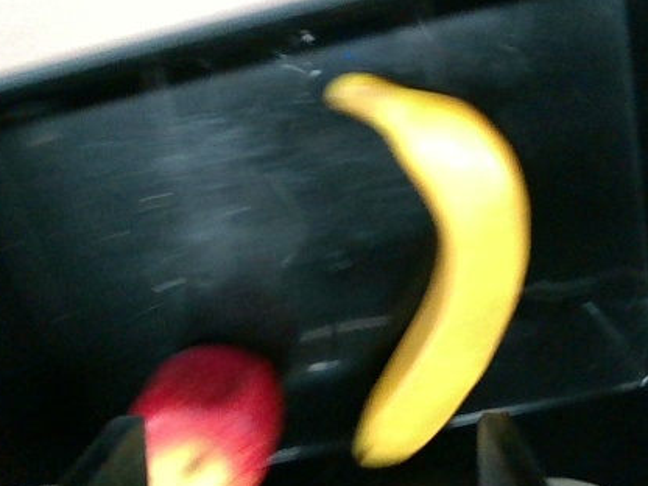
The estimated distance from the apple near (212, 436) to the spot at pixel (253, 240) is 0.091 meters.
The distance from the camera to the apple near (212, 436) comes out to 0.265 meters.
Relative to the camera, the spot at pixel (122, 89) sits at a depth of 0.271 meters.
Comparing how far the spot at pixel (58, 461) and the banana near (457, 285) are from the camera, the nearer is the banana near (457, 285).
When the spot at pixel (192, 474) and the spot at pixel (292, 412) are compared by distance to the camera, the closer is the spot at pixel (192, 474).
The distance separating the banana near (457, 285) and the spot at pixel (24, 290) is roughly 0.207 meters.
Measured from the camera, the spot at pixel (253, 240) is 0.297 meters away.
